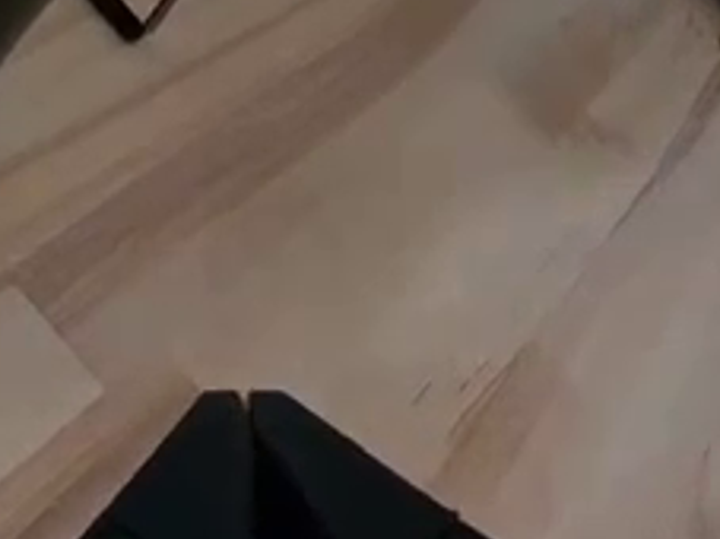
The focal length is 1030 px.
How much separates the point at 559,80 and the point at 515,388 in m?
0.183

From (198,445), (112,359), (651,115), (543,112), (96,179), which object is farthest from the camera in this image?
(651,115)

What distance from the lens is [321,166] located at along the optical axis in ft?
1.268

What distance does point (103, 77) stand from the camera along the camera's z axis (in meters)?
0.340

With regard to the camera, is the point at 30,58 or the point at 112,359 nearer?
the point at 112,359

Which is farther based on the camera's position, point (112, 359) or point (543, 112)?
point (543, 112)

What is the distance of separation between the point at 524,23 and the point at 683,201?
114 mm

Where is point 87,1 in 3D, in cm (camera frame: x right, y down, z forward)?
(-9.6, -9.5, 35.1)

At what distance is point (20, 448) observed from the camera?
262 mm

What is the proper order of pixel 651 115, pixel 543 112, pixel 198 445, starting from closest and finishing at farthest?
pixel 198 445 < pixel 543 112 < pixel 651 115

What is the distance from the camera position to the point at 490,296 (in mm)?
409

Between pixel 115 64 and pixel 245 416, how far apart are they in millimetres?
273

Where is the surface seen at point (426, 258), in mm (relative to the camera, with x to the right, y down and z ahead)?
(23, -4, 398)

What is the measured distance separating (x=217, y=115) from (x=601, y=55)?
0.255m

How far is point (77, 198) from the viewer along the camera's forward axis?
310mm

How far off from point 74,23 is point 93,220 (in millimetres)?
78

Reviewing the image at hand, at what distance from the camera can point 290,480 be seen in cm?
8.3

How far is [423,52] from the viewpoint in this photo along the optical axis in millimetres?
459

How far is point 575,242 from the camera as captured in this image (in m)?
0.460

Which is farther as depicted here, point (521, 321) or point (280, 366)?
point (521, 321)

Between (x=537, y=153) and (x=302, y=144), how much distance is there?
0.431ft

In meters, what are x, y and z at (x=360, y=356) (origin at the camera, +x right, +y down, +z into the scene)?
(-0.002, 0.029, 0.354)

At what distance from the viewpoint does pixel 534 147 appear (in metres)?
0.474
